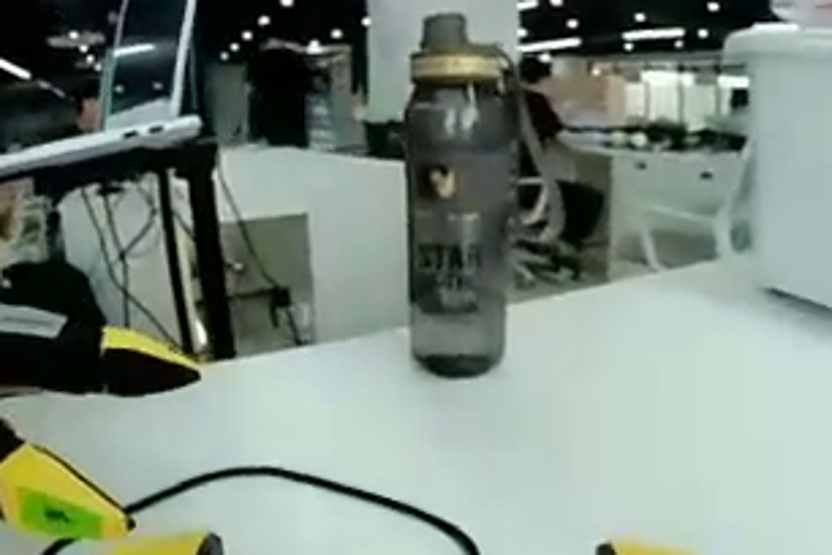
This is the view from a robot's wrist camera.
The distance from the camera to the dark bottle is 357 mm.
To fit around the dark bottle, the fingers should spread 69 mm.
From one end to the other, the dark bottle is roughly 243 mm.
